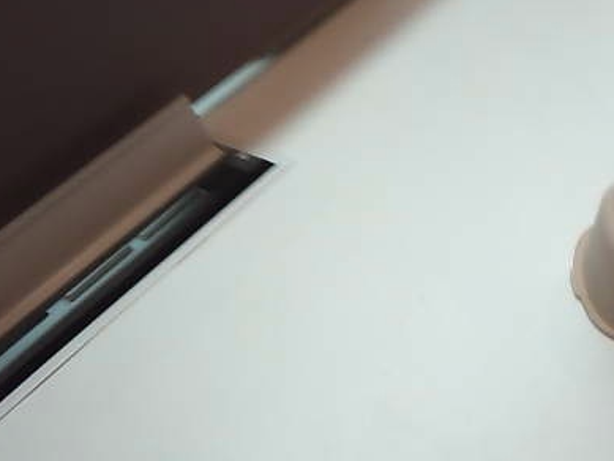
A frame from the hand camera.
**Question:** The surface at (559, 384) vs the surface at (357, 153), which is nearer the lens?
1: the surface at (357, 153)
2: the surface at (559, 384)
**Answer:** 2

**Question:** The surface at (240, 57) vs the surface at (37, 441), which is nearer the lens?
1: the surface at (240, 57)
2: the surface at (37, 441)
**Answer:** 2

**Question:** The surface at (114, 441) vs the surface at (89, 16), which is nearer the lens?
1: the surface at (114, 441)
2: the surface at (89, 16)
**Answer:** 1

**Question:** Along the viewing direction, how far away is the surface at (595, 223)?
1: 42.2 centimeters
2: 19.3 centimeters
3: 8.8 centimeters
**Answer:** 1

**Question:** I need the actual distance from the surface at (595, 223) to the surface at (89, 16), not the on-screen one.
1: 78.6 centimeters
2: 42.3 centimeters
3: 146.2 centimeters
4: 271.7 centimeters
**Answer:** 2

